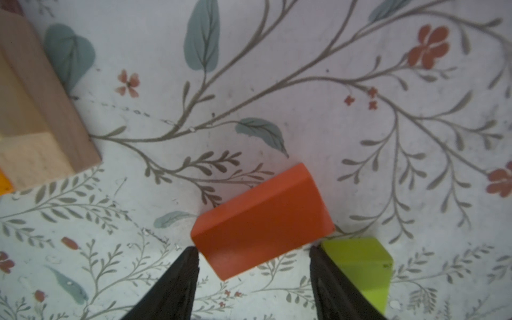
<question>Please report the left/right offset of the green block located at x=361, y=257 from the gripper. (Unit: cm)</question>
<answer>right 5.4</answer>
<question>The green block located at x=361, y=257 is how far from the camera? (Unit: cm)</question>
<answer>8.9</answer>
<question>Left/right offset of the red-orange block located at x=276, y=217 with respect to the end effector? (Unit: cm)</question>
<answer>right 1.1</answer>
<question>How much higher or lower than the tool line is the red-orange block located at x=276, y=217, as seen by the wrist camera? (Unit: cm)</question>
<answer>up 3.0</answer>
